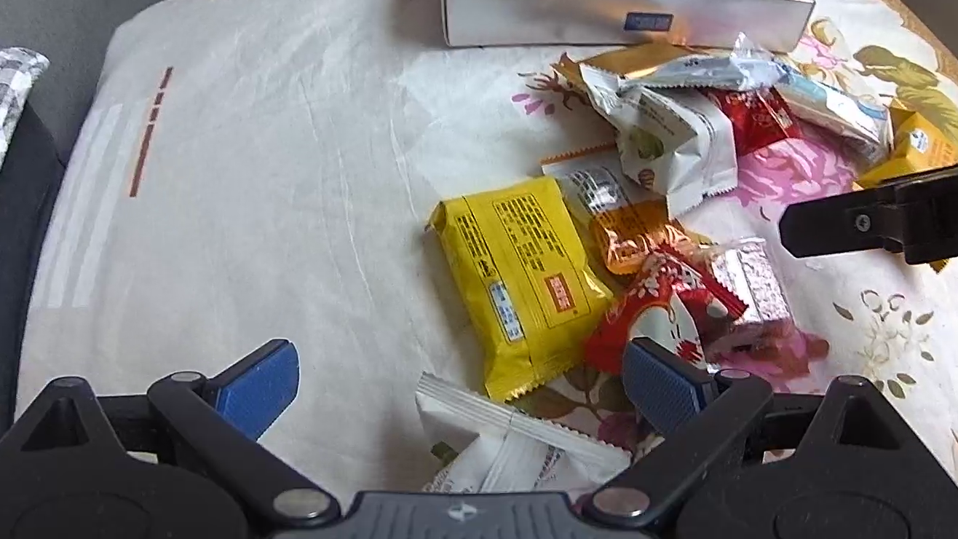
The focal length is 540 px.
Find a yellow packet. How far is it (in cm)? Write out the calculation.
Location: (523, 277)
Edge pixels: (497, 189), (559, 374)
Span in pixels = √((559 - 497)² + (374 - 189)²) = 195 px
Physical span ≈ 8.2 cm
Depth = focal length · physical span / span in pixels = 540 · 8.2 / 195 = 22.7 cm
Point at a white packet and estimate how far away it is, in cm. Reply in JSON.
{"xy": [516, 452], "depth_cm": 14.6}
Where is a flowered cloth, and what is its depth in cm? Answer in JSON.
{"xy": [247, 161], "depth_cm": 27.1}
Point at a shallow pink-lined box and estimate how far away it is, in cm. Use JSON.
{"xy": [625, 19], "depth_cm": 30.4}
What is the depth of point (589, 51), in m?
0.319
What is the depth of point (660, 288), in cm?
17.8
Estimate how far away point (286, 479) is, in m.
0.064
